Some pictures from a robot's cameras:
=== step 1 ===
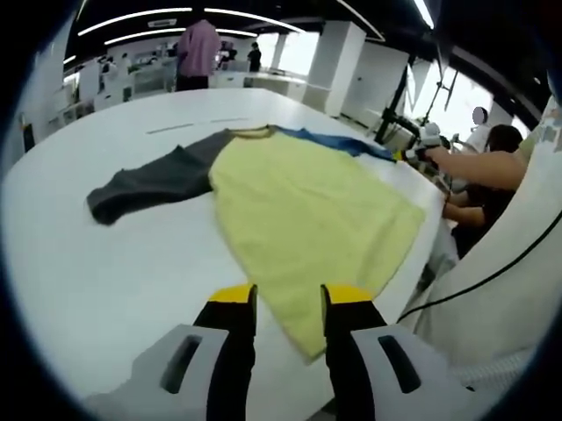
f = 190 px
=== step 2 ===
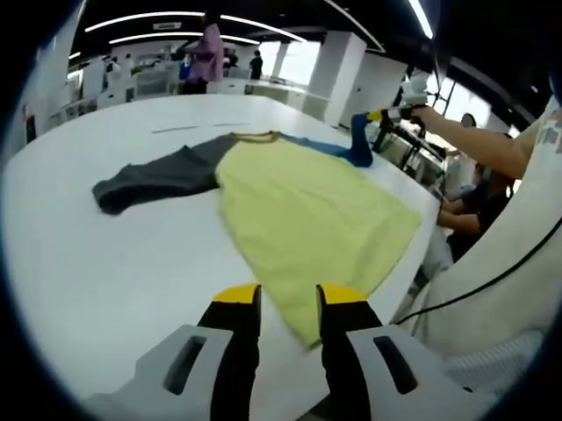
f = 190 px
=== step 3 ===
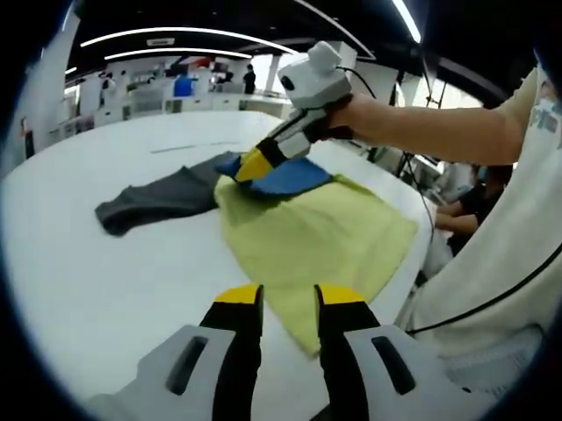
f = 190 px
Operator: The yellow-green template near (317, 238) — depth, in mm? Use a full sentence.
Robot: The camera is separated from the yellow-green template near (317, 238) by 267 millimeters.
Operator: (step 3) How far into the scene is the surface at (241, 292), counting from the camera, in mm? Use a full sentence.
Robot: The camera is separated from the surface at (241, 292) by 97 millimeters.
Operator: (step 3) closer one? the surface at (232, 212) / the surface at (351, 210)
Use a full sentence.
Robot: Between the surface at (232, 212) and the surface at (351, 210), the one closer to the camera is the surface at (232, 212).
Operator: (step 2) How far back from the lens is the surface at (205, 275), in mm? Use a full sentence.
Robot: The z-distance from the camera to the surface at (205, 275) is 160 millimeters.
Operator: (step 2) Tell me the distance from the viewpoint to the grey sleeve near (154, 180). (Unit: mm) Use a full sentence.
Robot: The depth of the grey sleeve near (154, 180) is 224 millimeters.
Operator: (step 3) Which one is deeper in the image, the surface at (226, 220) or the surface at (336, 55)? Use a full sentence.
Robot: In terms of distance to the camera, between the surface at (336, 55) and the surface at (226, 220) the larger belongs to the surface at (226, 220).
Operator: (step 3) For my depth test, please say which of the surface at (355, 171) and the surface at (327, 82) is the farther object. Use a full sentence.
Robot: For the surface at (355, 171) versus the surface at (327, 82), the deeper object is the surface at (355, 171).
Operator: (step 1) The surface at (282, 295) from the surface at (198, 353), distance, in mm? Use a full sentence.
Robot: The straight-line distance between the surface at (282, 295) and the surface at (198, 353) is 130 millimeters.
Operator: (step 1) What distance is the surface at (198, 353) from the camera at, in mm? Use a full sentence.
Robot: The estimated depth of the surface at (198, 353) from the camera is 43 millimeters.
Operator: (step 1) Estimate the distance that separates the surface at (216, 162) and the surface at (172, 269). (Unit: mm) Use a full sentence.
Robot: From the surface at (216, 162) to the surface at (172, 269) it is 201 millimeters.
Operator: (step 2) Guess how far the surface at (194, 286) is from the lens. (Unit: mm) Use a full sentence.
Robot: From the lens, the surface at (194, 286) is about 147 millimeters away.
